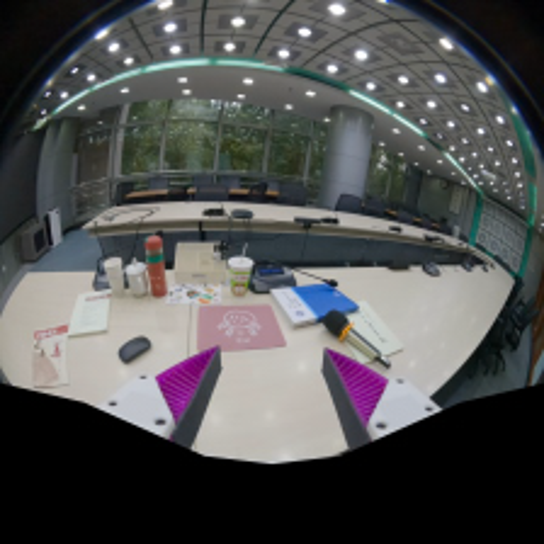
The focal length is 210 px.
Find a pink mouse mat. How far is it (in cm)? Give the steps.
Pixel: (241, 324)
Edge pixels: (197, 329), (278, 329)
Size in the image = 278 − 197 = 81 px
Real size ≈ 25.3 cm
Distance from the camera = focal length × real size / size in the image = 210 × 25.3 / 81 = 65.6 cm
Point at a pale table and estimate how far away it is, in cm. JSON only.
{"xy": [268, 389], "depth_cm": 45.8}
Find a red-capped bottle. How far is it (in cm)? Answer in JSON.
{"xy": [156, 265], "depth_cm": 66.5}
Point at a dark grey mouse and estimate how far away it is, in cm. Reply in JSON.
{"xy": [134, 348], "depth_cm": 45.9}
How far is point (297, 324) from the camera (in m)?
0.674
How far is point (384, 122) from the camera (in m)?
3.650
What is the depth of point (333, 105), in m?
3.484
